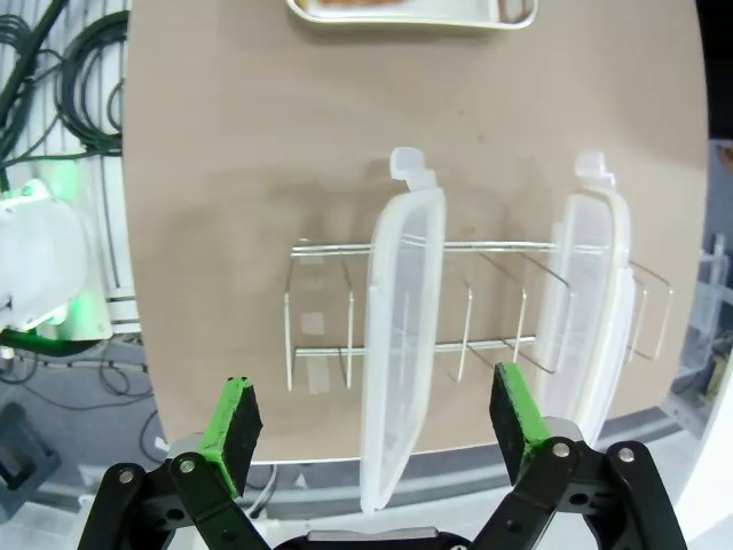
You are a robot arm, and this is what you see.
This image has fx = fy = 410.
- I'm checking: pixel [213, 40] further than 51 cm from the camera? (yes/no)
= No.
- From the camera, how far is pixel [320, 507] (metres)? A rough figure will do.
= 1.45
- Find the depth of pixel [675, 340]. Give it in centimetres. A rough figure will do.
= 41
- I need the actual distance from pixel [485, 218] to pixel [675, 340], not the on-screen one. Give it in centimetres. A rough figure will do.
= 31
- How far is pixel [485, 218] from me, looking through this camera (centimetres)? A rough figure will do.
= 34
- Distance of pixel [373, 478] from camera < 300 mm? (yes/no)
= Yes.
